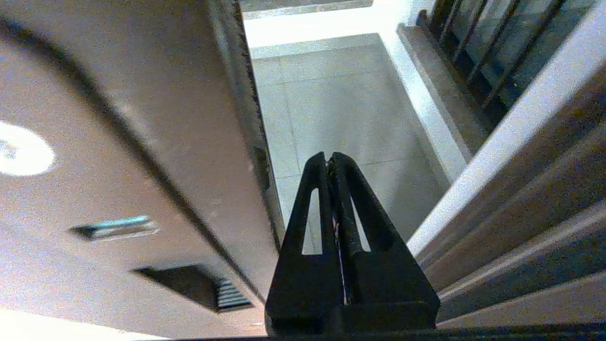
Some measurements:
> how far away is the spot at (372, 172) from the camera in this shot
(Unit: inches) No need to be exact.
54
